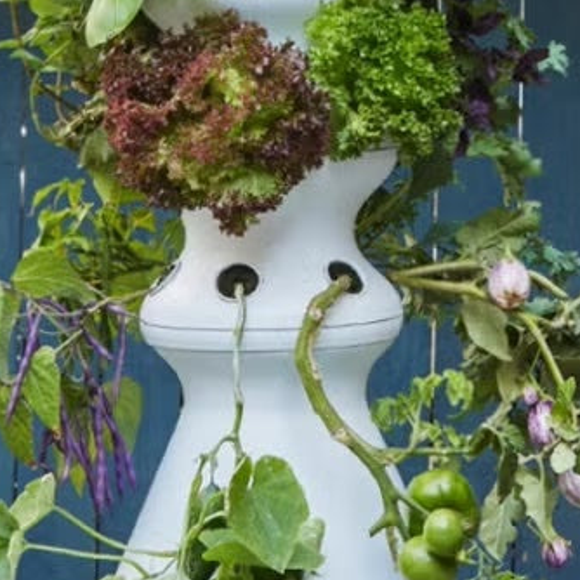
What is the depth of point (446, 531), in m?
2.486
